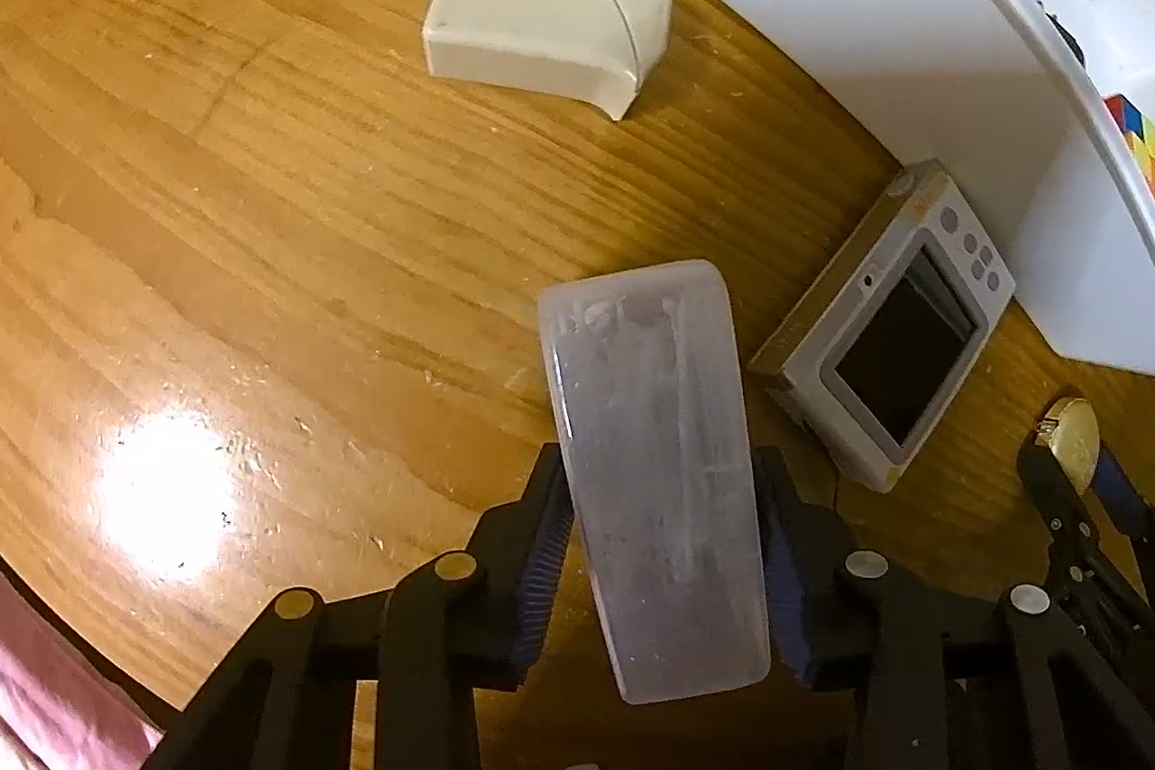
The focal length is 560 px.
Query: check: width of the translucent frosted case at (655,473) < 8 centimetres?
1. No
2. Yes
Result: 2
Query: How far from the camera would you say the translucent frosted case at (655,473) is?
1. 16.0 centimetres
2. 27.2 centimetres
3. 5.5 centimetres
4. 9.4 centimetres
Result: 4
